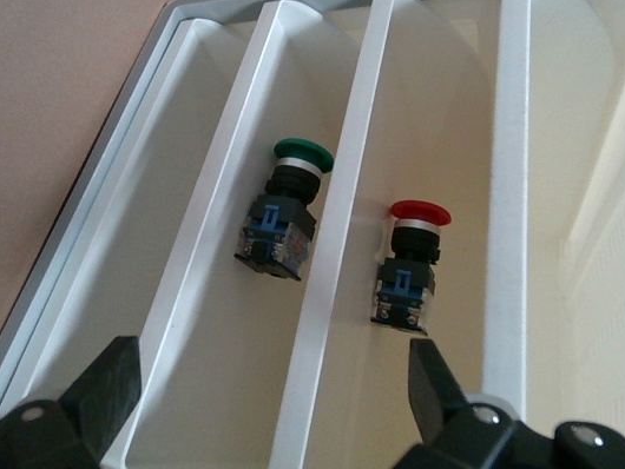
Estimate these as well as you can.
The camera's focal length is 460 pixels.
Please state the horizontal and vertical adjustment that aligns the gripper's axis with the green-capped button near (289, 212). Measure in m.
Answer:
Move the gripper 0.003 meters to the right and 0.042 meters up.
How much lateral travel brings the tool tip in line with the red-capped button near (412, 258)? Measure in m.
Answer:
0.076 meters to the right or so.
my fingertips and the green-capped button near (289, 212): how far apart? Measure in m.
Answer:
roughly 0.102 meters
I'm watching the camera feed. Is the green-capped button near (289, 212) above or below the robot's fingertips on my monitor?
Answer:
The green-capped button near (289, 212) appears above the robot's fingertips in the picture.
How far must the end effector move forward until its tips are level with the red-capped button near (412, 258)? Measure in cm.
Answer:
Around 11.6 centimeters forward.
